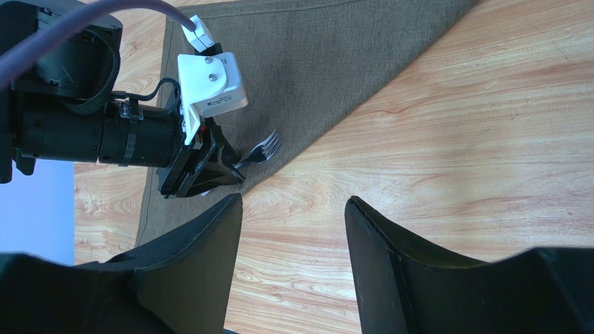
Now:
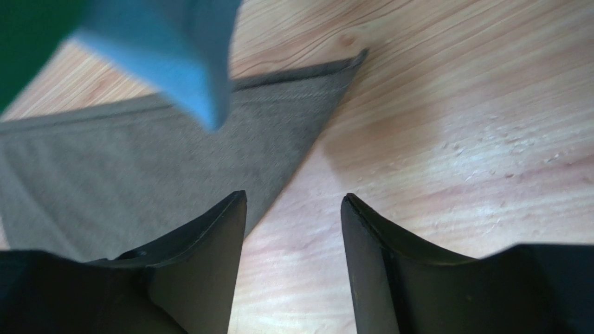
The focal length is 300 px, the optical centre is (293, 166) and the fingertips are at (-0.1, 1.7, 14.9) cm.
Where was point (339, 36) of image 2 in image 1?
out of view
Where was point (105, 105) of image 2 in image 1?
out of view
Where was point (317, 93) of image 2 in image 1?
out of view
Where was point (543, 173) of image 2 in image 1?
out of view
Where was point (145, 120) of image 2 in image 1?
[306, 8]
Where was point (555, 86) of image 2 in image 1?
out of view
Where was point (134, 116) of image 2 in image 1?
[298, 4]
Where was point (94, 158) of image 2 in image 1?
[252, 36]
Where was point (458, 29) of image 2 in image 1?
out of view
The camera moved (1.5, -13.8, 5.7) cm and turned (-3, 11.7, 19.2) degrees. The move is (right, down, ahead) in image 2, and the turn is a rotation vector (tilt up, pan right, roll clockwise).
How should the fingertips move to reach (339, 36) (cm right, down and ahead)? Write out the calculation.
Match in image 1: out of view, so can't triangulate
Estimated depth ~ 18.8 cm
Right of the camera = (x - centre x) * depth / focal length = (339 - 293) * 18.8 / 300 = 2.9 cm
Down from the camera = (y - centre y) * depth / focal length = (36 - 166) * 18.8 / 300 = -8.1 cm
From the fingertips = (right, down, depth) - fingertips = (2.9, -8.1, 18.8) - (-0.1, 1.7, 14.9) = (3.0, -9.8, 3.9) cm
Between the fingers? no
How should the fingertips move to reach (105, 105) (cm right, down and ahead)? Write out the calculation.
Match in image 1: out of view, so can't triangulate
Estimated depth ~ 27.3 cm
Right of the camera ~ -17.3 cm
Down from the camera ~ -5.6 cm
From the fingertips = (right, down, depth) - fingertips = (-17.3, -5.6, 27.3) - (-0.1, 1.7, 14.9) = (-17.2, -7.3, 12.4) cm
Between the fingers? no
